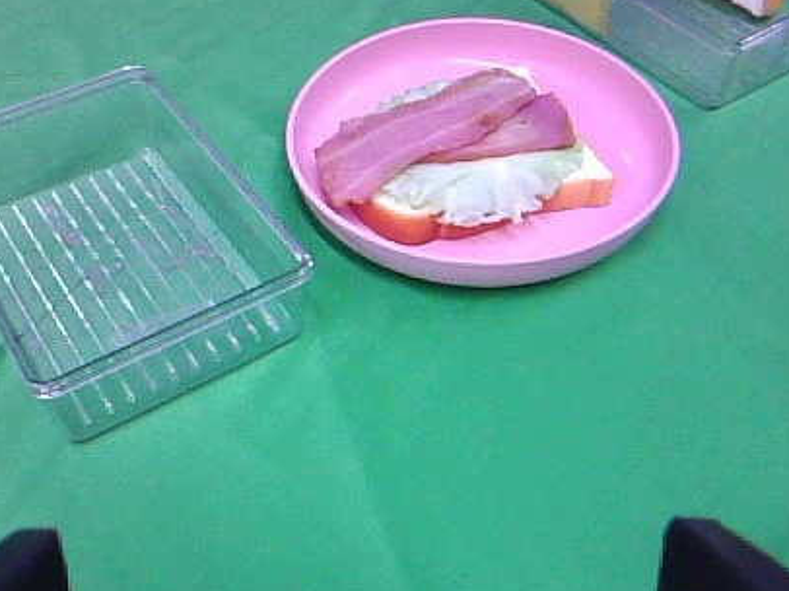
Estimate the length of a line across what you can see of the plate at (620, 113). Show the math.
True size ≈ 20.7 cm
Edge pixels: (288, 151), (679, 151)
Size in the image = 679 − 288 = 391 px
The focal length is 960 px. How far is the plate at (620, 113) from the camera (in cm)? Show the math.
Distance = focal length × true size ÷ size in the image = 960 × 20.7 ÷ 391 = 50.8 cm
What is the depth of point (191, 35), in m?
0.640
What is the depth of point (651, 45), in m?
0.594
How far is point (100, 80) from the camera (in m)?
0.527
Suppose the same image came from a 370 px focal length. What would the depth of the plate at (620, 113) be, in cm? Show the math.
Distance = focal length × true size ÷ size in the image = 370 × 20.7 ÷ 391 = 19.6 cm
